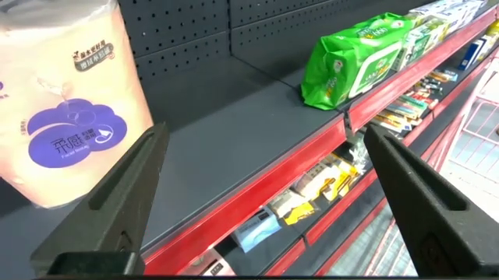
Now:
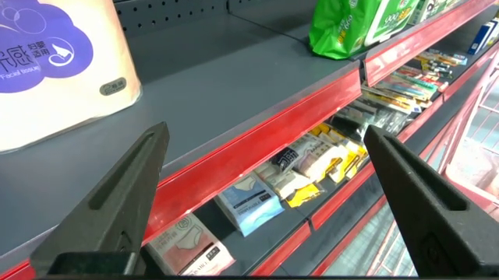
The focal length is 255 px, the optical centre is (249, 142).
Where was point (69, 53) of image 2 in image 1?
[109, 133]
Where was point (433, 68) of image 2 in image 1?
[425, 84]
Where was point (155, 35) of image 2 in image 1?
[167, 81]
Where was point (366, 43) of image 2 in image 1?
[350, 96]
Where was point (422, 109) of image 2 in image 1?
[413, 127]
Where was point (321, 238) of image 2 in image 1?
[318, 249]
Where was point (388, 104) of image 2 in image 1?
[380, 122]
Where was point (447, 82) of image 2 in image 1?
[437, 100]
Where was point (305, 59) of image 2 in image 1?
[297, 109]
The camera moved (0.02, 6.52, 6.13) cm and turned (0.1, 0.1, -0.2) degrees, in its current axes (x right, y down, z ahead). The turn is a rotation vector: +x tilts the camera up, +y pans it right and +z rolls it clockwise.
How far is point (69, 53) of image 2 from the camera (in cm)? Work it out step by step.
Same point in image 1: (109, 133)
Lens distortion: small
With the camera's turn undone = (109, 133) rotated by (-0.1, -0.1, 0.2) degrees = (108, 133)
Shift in y = 133 - 53 = 80 px
Pixels from centre = 133 - 142 = -9 px
Depth = (focal length * move down - pixels from centre * move ahead) / shift = (255 * 6.52 - (-9) * 6.13) / 80 = (1662.6 - (-55.17)) / 80 = 1717.77 / 80 = 21.5 cm
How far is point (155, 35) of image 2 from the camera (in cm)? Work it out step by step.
Same point in image 1: (167, 81)
Lens distortion: small
With the camera's turn undone = (167, 81) rotated by (-0.1, -0.1, 0.2) degrees = (167, 81)
Shift in y = 81 - 35 = 46 px
Pixels from centre = 81 - 142 = -61 px
Depth = (focal length * move down - pixels from centre * move ahead) / shift = (255 * 6.52 - (-61) * 6.13) / 46 = (1662.6 - (-373.93)) / 46 = 2036.53 / 46 = 44.3 cm
